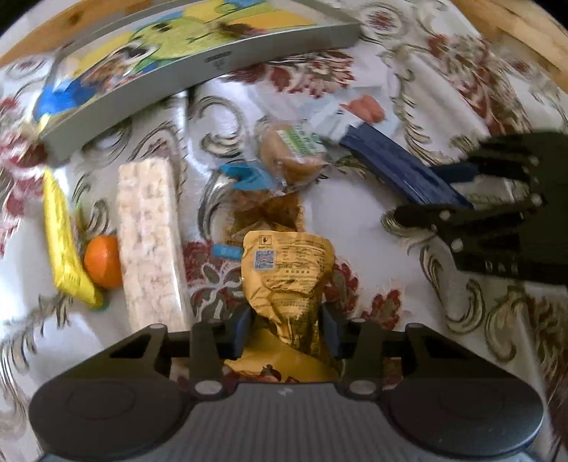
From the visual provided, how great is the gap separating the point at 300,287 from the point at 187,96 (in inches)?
7.80

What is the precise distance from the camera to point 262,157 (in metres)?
0.184

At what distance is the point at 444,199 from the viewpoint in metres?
0.166

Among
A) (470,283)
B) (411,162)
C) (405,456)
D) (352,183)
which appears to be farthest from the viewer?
(352,183)

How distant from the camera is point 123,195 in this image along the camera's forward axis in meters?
0.142

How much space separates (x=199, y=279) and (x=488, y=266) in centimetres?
17.2

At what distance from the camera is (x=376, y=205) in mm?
191

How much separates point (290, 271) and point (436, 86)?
0.267m

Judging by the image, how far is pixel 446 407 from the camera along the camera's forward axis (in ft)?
0.147

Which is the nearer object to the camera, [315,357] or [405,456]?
[405,456]

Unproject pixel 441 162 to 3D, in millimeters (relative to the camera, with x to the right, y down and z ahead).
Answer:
(142, -77, 202)

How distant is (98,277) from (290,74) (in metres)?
0.237

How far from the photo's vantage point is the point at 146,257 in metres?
0.135

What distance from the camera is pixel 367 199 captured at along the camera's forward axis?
19.5 centimetres

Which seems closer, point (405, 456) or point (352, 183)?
point (405, 456)

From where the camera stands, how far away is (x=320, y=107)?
219 mm

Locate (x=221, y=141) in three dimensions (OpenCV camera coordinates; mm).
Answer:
(-50, -80, 185)
